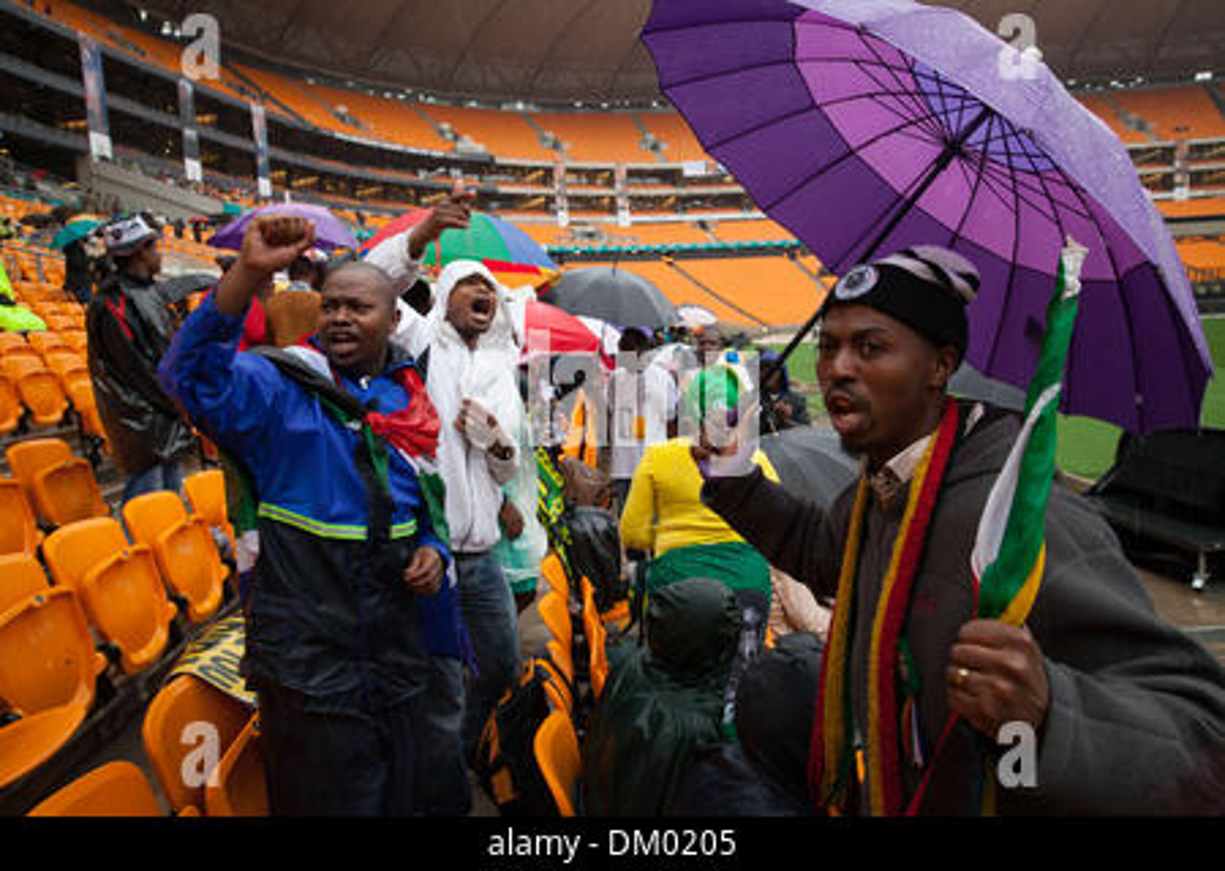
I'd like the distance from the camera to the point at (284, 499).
About 1.51 m

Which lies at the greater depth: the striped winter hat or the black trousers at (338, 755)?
The black trousers

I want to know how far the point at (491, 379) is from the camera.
About 2.26 m

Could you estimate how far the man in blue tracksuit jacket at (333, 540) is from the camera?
About 1.51 m

